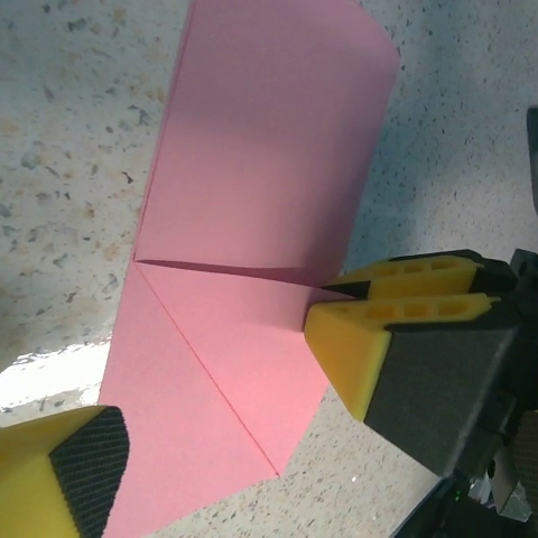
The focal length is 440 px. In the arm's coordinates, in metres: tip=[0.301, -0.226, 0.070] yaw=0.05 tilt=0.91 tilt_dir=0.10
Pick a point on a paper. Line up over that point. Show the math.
Paper: at (216, 381)
Where the gripper would land: (158, 332)
Gap right in the image ≈ 0.019 m
Gap up in the image ≈ -0.030 m
Image right, in the arm's axes = (cos(yaw), sin(yaw)) = (cos(0.05), sin(0.05)) = (0.999, 0.050)
Image up, in the arm's axes = (-sin(yaw), cos(yaw)) = (-0.050, 0.999)
Move = gap right × image right + gap up × image up = 0.019 × (0.999, 0.050) + (-0.030) × (-0.050, 0.999) = (0.020, -0.029) m
New position = tip + move = (0.301, -0.226) + (0.020, -0.029) = (0.321, -0.255) m
Distance to move = √(0.020² + (-0.029)²) = 0.035 m
Lined up to begin with (within 0.02 m)? 0.035 ≥ 0.02, so no
